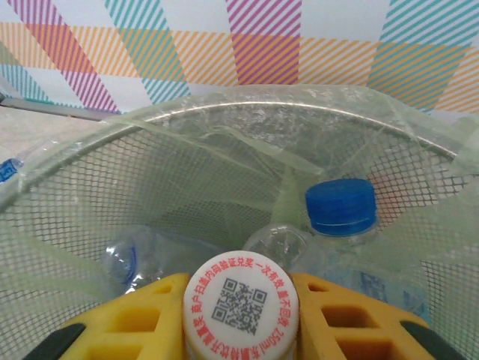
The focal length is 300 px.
Find x, y, z, in centimetres, such that the bottle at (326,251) is at the fingertip point plus (x, y, z) along the camera axes x right, y down, z forward. -> (4.5, 0.1, 5.6)
